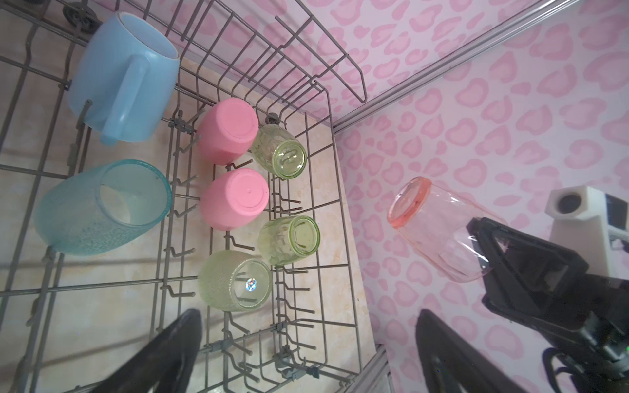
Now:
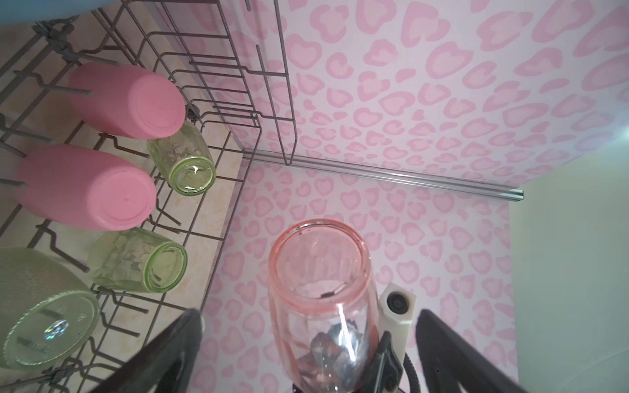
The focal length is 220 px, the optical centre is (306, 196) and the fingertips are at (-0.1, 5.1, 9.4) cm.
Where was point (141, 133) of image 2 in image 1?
[237, 145]
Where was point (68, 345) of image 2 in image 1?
[263, 294]
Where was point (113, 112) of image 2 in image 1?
[217, 142]
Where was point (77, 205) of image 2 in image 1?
[227, 208]
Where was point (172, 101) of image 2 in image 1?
[244, 110]
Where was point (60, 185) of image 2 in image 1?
[215, 201]
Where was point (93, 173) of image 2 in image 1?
[223, 184]
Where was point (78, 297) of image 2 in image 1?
[253, 263]
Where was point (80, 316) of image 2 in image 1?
[260, 275]
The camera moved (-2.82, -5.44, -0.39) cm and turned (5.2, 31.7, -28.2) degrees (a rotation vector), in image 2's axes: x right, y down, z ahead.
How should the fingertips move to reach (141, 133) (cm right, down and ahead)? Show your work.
In image 1: (237, 145)
Lens distortion: small
Corrected for the turn = (237, 145) rotated by (-5.2, -31.7, 28.2) degrees = (112, 79)
Parallax in y = 79 - 133 = -54 px
Pixels from centre = 79 - 196 = -117 px
Depth = (focal length * move down - pixels from centre * move ahead) / parallax = (220 * (-5.44) - (-117) * (-0.39)) / (-54) = (-1196.8 - 45.63) / (-54) = -1242.43 / (-54) = 23.0 cm
Right of the camera ~ -17.2 cm
Down from the camera ~ -6.3 cm
From the fingertips = (right, down, depth) - fingertips = (-17.2, -6.3, 23.0) - (-0.1, 5.1, 9.4) = (-17.1, -11.4, 13.6) cm
Between the fingers? no
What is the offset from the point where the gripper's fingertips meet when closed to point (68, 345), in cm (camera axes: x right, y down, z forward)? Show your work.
In image 1: (263, 294)
Lens distortion: small
Corrected for the turn = (263, 294) rotated by (-5.2, -31.7, 28.2) degrees = (21, 280)
Parallax in y = 280 - 345 = -65 px
Pixels from centre = 280 - 196 = 84 px
Depth = (focal length * move down - pixels from centre * move ahead) / parallax = (220 * (-5.44) - 84 * (-0.39)) / (-65) = (-1196.8 - (-32.76)) / (-65) = -1164.04 / (-65) = 17.9 cm
Right of the camera ~ -19.4 cm
Down from the camera ~ 11.4 cm
From the fingertips = (right, down, depth) - fingertips = (-19.4, 11.4, 17.9) - (-0.1, 5.1, 9.4) = (-19.3, 6.3, 8.5) cm
Between the fingers? no
